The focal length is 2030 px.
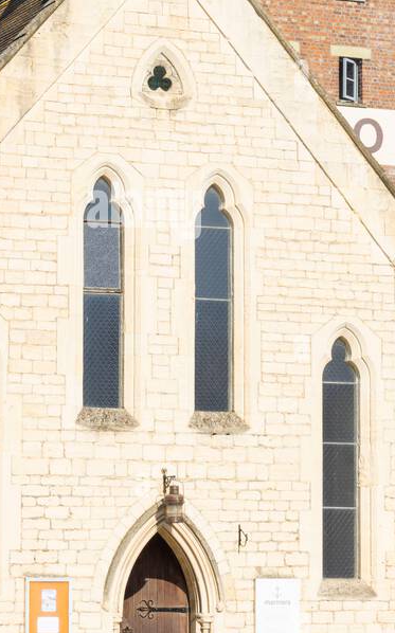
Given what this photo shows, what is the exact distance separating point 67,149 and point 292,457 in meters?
5.33

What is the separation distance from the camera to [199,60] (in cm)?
2863

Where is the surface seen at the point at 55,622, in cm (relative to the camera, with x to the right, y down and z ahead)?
(-184, 398, 2646)

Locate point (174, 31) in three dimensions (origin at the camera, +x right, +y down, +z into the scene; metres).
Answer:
(-0.33, -4.01, 28.46)

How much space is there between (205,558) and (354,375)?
3554 millimetres

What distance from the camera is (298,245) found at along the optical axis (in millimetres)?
28937

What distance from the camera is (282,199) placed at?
28.9m

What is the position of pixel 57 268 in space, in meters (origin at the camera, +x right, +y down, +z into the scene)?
(-1.87, -0.65, 27.19)

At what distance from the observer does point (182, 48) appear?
28.5 meters

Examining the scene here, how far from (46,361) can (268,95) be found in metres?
5.26

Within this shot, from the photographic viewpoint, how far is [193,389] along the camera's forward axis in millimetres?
27968

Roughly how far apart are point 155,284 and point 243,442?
98.7 inches

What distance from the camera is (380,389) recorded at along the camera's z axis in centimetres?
2907

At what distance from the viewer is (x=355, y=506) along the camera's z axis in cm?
2889

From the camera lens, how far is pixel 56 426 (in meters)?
26.9

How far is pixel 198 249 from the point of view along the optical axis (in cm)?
2835

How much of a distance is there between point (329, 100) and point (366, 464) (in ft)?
17.2

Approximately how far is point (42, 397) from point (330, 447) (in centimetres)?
448
